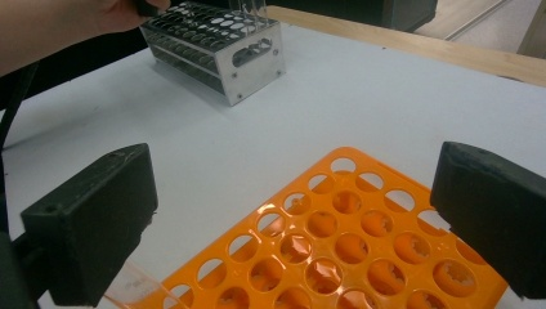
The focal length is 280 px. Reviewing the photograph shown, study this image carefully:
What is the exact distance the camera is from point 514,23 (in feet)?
5.83

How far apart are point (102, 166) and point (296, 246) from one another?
0.404ft

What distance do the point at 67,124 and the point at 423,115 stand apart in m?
0.47

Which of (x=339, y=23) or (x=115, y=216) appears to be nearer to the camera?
(x=115, y=216)

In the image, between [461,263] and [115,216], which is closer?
[115,216]

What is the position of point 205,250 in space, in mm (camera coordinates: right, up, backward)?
(-41, -59, -171)

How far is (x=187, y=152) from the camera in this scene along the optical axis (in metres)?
0.32

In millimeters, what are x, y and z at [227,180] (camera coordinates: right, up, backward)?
(-44, -26, -275)

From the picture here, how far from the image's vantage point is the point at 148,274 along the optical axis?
8.61 inches

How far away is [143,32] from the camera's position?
1.539 ft

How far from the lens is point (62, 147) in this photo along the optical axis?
363 millimetres

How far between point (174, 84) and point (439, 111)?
36.4cm

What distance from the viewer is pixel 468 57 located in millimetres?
391

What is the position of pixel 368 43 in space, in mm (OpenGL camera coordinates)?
(147, 170, -427)

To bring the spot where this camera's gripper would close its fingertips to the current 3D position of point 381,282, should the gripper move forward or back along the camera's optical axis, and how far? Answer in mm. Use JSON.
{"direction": "forward", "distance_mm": 32}

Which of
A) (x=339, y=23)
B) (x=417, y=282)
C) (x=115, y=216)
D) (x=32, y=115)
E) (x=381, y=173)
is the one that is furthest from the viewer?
(x=339, y=23)

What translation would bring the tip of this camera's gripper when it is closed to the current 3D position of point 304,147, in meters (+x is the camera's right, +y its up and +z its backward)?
(0.024, 0.014, -0.177)

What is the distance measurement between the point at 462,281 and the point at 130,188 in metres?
0.16

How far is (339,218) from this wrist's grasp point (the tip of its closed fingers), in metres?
0.07

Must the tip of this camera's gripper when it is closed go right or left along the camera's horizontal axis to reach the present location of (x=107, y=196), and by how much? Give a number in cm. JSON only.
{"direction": "left", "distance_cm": 4.7}

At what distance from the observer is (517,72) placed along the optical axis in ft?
1.14

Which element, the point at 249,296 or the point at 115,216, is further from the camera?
the point at 249,296

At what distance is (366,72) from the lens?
0.37 meters

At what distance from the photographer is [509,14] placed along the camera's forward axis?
188.6 centimetres

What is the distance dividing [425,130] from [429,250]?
0.17 meters

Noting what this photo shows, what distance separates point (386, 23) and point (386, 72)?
53.06 inches

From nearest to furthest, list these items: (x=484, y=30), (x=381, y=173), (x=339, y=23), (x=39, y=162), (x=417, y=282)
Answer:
(x=417, y=282)
(x=381, y=173)
(x=39, y=162)
(x=339, y=23)
(x=484, y=30)
